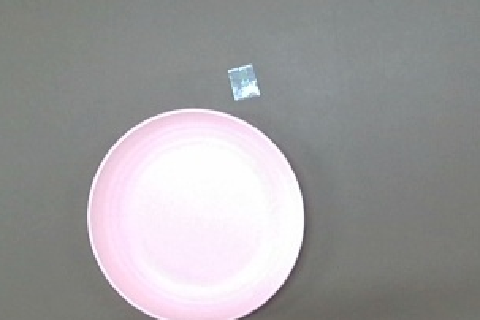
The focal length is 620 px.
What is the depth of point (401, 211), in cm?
57.0
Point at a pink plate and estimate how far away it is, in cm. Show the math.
Position in the image: (194, 206)
Edge pixels: (87, 217), (303, 217)
Span in pixels = 303 - 87 = 216 px
True span ≈ 19.6 cm
Depth = focal length × true span / span in pixels = 620 × 19.6 / 216 = 56.3 cm
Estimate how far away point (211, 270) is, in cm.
56.9
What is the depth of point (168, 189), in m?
0.57
